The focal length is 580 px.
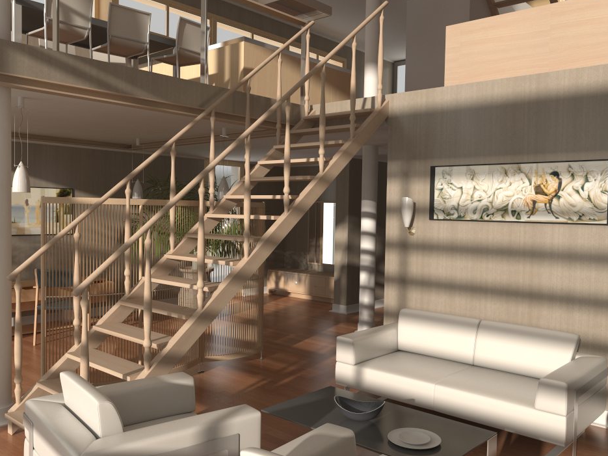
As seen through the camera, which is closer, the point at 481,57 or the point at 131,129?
the point at 481,57

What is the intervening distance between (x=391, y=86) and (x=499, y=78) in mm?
8860

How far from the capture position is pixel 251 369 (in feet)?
18.6

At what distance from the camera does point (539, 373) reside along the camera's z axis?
4117 millimetres

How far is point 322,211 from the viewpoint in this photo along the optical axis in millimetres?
10451

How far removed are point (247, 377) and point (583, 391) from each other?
2909mm

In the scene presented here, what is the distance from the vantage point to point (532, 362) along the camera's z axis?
13.6 ft

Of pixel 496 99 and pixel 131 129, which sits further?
pixel 131 129

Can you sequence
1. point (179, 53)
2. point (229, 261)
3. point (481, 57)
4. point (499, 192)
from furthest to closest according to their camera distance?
point (179, 53)
point (481, 57)
point (499, 192)
point (229, 261)

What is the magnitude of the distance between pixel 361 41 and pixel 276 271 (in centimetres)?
525

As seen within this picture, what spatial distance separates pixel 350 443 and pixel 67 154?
6.61 meters

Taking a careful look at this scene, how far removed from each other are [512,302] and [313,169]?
6.27m

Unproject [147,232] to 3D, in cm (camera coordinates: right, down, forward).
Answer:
(-98, 3, 364)

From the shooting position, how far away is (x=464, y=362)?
14.8 feet

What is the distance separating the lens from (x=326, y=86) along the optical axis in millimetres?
8069

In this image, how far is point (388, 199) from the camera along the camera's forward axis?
18.3ft

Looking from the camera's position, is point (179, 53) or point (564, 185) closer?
point (564, 185)

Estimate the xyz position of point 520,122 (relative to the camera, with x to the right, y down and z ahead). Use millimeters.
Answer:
(1767, -859, 4700)

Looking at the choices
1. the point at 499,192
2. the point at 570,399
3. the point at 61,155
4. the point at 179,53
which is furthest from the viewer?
the point at 61,155

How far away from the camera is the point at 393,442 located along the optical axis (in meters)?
3.16

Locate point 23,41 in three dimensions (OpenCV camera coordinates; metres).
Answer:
(-3.58, -2.38, 7.40)

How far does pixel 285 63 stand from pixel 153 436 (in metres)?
5.80

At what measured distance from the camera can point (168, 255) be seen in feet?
15.6
